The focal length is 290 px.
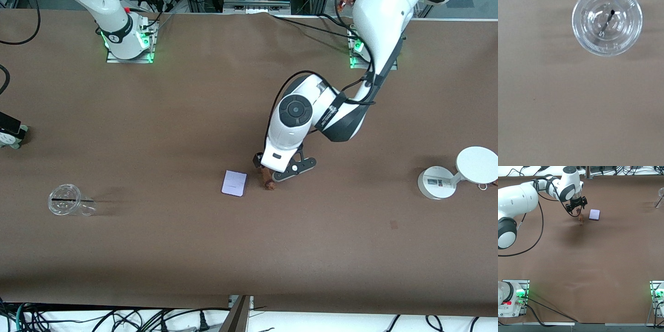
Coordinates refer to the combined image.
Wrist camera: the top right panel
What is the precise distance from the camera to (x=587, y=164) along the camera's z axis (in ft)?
1.966

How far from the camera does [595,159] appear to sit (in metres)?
0.596

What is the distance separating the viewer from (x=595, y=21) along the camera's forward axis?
16.03 inches

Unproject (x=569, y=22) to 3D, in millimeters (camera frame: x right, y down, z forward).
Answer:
(-21, -115, 546)

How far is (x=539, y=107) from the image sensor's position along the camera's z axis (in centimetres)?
58.3

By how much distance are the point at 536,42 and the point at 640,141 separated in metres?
0.287

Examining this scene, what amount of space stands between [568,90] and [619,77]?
104 millimetres

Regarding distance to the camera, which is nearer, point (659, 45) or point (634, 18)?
point (634, 18)

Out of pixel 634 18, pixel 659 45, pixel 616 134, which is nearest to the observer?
pixel 634 18

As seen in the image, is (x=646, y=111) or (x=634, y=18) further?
(x=646, y=111)

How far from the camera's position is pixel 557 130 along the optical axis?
0.589m

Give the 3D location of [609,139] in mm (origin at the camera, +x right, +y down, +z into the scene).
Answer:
(59, 116, 585)

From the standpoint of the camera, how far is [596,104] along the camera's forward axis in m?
0.573

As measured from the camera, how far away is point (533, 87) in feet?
1.889

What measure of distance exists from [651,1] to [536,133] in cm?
34.7

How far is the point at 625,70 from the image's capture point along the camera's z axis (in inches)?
21.88

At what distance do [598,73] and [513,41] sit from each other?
0.576 feet
